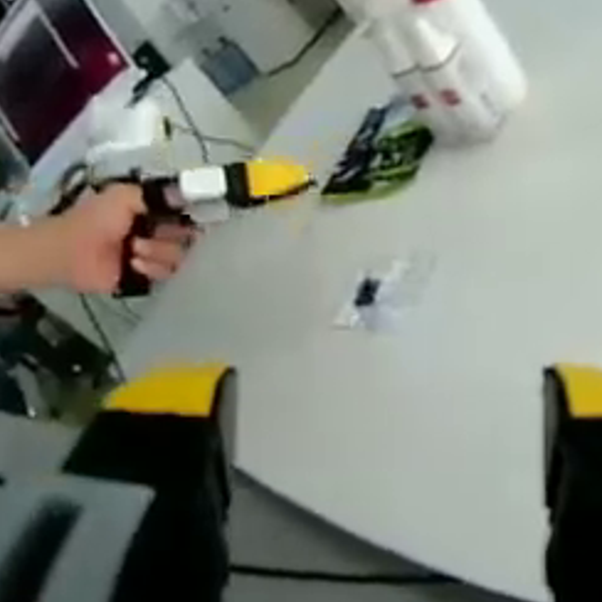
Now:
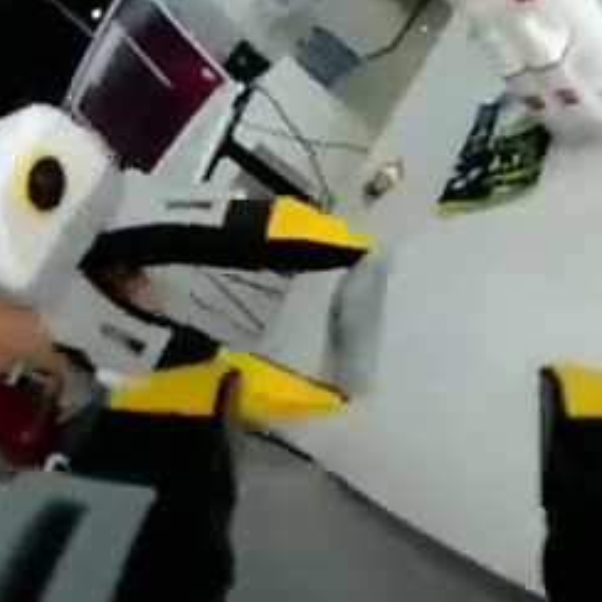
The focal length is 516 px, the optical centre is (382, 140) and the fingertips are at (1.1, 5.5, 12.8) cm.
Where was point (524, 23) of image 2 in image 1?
[416, 24]
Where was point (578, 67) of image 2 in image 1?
[462, 70]
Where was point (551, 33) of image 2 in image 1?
[440, 36]
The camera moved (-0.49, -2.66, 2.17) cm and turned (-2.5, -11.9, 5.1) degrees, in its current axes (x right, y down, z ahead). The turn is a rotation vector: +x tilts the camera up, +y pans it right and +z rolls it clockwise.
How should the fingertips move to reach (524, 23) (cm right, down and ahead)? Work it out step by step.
In image 1: (416, 24)
Lens distortion: too large to triangulate
Depth by eye ≈ 33.7 cm
Right of the camera ≈ 9.7 cm
Down from the camera ≈ -8.0 cm
Offset = (right, down, depth) − fingertips = (9.7, -8.0, 33.7) − (1.1, 5.5, 12.8) = (8.6, -13.5, 20.9) cm
Between the fingers? no
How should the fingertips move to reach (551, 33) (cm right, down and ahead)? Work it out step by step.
In image 1: (440, 36)
Lens distortion: too large to triangulate
Depth by eye ≈ 33.2 cm
Right of the camera ≈ 11.5 cm
Down from the camera ≈ -7.3 cm
Offset = (right, down, depth) − fingertips = (11.5, -7.3, 33.2) − (1.1, 5.5, 12.8) = (10.4, -12.8, 20.4) cm
Between the fingers? no
